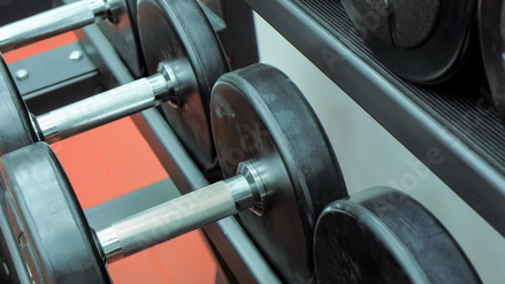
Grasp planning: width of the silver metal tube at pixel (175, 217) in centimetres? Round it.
3 cm
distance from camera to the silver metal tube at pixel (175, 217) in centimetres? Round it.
It's 95 cm away.
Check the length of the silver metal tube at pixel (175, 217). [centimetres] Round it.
13 cm.
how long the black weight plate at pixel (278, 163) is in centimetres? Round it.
Maybe 18 cm.
